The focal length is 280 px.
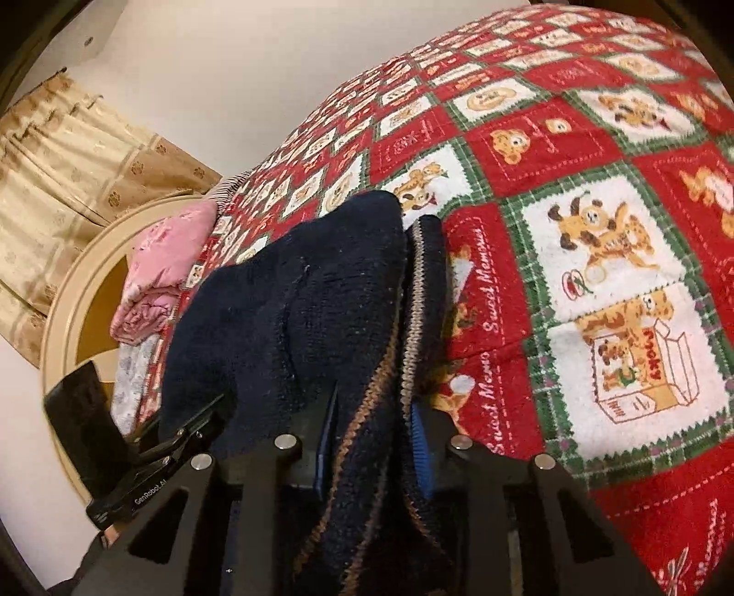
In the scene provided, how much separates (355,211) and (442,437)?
0.403 feet

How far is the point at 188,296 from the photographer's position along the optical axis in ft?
2.100

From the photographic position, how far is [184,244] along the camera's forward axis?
0.820m

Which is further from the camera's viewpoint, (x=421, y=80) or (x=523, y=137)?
(x=421, y=80)

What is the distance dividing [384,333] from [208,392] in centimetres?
13.7

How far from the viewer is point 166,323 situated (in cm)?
74.2

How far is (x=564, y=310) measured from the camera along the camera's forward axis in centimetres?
9.6

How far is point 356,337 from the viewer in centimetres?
11.1

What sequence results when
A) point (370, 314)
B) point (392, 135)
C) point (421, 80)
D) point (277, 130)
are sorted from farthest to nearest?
point (277, 130) → point (421, 80) → point (392, 135) → point (370, 314)

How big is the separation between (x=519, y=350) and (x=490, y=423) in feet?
0.104

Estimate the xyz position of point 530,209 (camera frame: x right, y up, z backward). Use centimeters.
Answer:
(8.4, 5.6, -12.4)

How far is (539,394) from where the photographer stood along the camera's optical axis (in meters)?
0.090

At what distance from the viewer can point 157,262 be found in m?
0.743

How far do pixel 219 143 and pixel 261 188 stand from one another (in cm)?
128.1

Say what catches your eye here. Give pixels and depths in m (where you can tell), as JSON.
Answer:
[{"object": "beige curtain", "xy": [69, 151]}, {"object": "round cream headboard", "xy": [69, 321]}, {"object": "folded pink cloth", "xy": [161, 275], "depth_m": 0.709}]

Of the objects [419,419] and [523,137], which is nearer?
[419,419]

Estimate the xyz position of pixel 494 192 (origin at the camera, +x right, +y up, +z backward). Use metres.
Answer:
(0.072, 0.071, -0.142)

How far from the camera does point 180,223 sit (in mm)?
885
